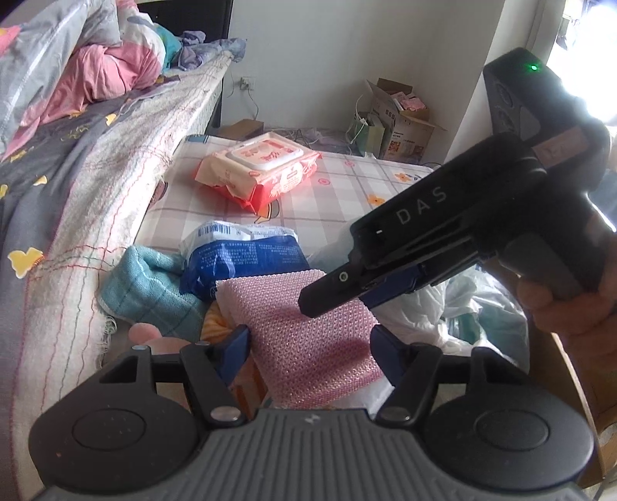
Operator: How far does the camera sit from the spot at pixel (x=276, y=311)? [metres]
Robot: 0.154 metres
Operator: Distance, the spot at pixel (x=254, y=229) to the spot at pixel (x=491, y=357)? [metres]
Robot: 0.263 metres
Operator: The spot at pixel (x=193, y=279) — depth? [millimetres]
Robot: 245 millimetres
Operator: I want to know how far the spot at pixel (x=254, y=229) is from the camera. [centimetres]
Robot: 30.3 centimetres
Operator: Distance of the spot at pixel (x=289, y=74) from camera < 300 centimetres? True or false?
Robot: true
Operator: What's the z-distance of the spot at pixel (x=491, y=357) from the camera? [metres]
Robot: 0.079 metres
